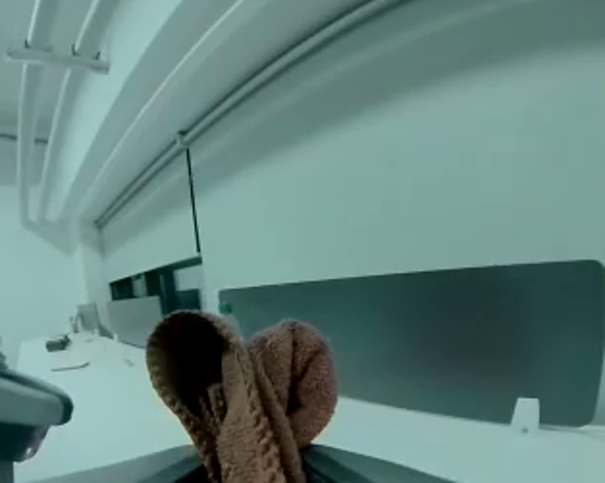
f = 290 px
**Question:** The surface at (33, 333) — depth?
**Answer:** 2118 mm

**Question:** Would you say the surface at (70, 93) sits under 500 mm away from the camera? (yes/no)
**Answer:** no

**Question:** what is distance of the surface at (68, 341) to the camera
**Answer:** 1437 mm

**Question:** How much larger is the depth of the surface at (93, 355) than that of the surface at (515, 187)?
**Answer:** 532 mm

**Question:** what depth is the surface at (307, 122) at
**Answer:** 955 mm

